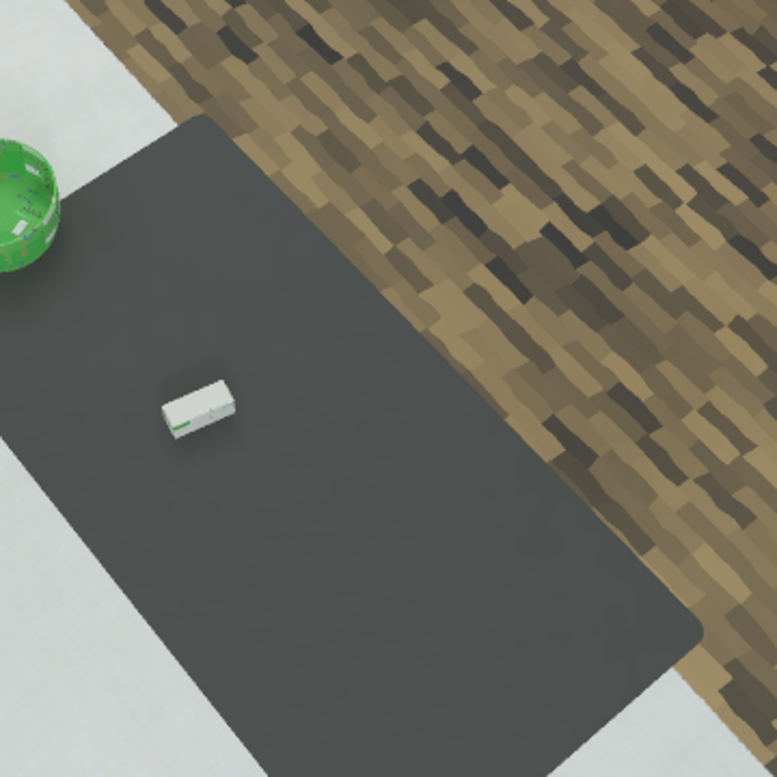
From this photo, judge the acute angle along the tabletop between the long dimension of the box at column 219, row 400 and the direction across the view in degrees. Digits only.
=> 28
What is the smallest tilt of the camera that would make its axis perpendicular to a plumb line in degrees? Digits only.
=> 63
